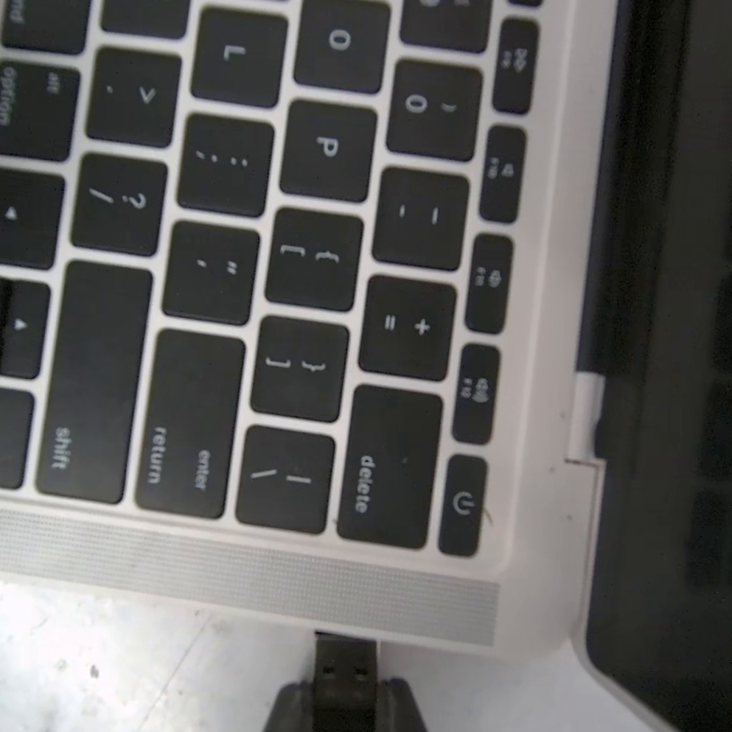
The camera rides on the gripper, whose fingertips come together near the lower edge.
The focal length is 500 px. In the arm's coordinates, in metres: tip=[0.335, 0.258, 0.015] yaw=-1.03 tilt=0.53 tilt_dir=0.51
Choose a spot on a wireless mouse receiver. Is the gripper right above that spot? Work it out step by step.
Wireless mouse receiver: pixel (346, 683)
Going straight down, the gripper lands at: (346, 708)
Offset right in the image ≈ 0.000 m
Offset up in the image ≈ 0.006 m
Image right, in the arm's axes = (cos(yaw), sin(yaw)) = (cos(-1.03), sin(-1.03)) = (0.515, -0.857)
Image up, in the arm's axes = (-sin(yaw), cos(yaw)) = (0.857, 0.515)
Move = offset right × image right + offset up × image up = 0.000 × (0.515, -0.857) + 0.006 × (0.857, 0.515) = (0.005, 0.003) m
New position = tip + move = (0.335, 0.258) + (0.005, 0.003) = (0.340, 0.261) m
Length of the move = √(0.005² + 0.003²) = 0.006 m
Lined up (within 0.02 m)? 0.006 < 0.02, so yes
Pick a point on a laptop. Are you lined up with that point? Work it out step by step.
Laptop: pixel (205, 573)
Going straight down, the gripper lands at: (346, 708)
Offset right in the image ≈ -0.026 m
Offset up in the image ≈ 0.025 m
Image right, in the arm's axes = (cos(yaw), sin(yaw)) = (cos(-1.03), sin(-1.03)) = (0.515, -0.857)
Image up, in the arm's axes = (-sin(yaw), cos(yaw)) = (0.857, 0.515)
Move = offset right × image right + offset up × image up = -0.026 × (0.515, -0.857) + 0.025 × (0.857, 0.515) = (0.008, 0.035) m
New position = tip + move = (0.335, 0.258) + (0.008, 0.035) = (0.343, 0.293) m
Length of the move = √(0.008² + 0.035²) = 0.036 m
Lined up (within 0.02 m)? 0.036 ≥ 0.02, so no
